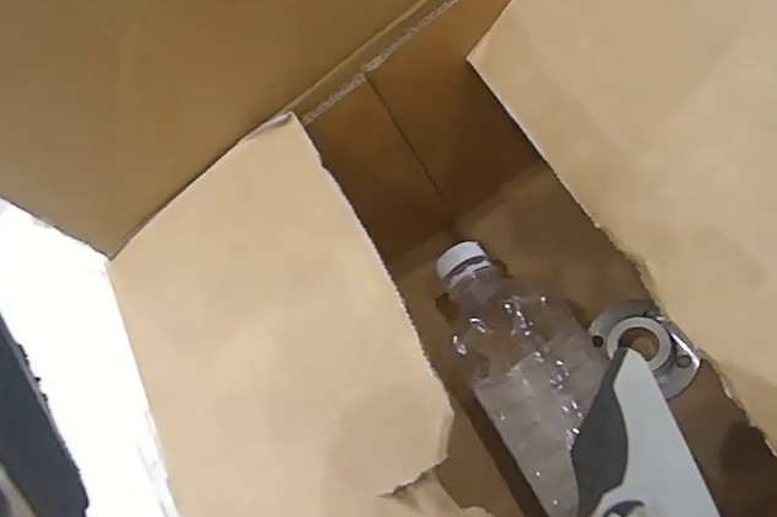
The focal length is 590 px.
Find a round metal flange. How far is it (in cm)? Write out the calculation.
Location: (675, 362)
Opposite edges: (608, 307), (687, 387)
Size in pixels = √((687 - 608)² + (387 - 307)²) = 112 px
Physical size ≈ 5.5 cm
Depth = focal length × physical size / size in pixels = 590 × 5.5 / 112 = 29.0 cm
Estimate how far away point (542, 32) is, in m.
0.239
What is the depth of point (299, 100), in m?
0.257
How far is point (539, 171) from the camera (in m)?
0.360
